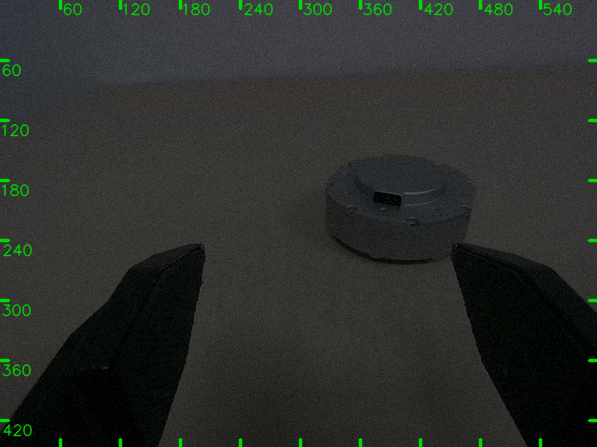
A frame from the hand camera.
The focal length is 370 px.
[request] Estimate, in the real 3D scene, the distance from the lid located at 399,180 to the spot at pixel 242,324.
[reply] Looks like 11.2 cm.
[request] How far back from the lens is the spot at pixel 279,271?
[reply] 19.8 cm.
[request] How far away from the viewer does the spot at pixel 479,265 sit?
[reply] 8.8 cm, roughly.
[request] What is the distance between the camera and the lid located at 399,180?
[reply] Maybe 20.1 cm.
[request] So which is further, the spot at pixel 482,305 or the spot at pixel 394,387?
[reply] The spot at pixel 394,387 sits farther back.
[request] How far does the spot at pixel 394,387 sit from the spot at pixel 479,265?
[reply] Roughly 6.7 cm.
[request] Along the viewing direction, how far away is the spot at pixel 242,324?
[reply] The camera is 16.7 cm from the spot at pixel 242,324.
